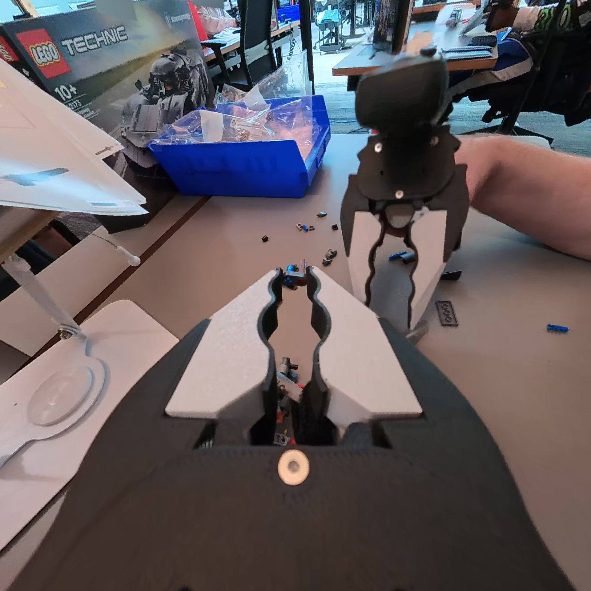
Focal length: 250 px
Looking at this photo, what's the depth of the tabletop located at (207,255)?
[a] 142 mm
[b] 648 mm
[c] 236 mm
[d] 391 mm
d
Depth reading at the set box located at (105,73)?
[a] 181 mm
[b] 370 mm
b
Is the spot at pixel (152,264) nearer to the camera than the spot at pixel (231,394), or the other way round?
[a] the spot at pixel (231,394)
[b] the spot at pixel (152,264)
a
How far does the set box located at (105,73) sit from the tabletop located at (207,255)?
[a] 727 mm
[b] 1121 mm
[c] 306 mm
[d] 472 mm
c
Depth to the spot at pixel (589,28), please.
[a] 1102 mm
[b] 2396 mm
a
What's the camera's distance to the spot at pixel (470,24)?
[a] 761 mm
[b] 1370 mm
b
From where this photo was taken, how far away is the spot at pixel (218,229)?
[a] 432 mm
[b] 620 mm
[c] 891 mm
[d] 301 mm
a
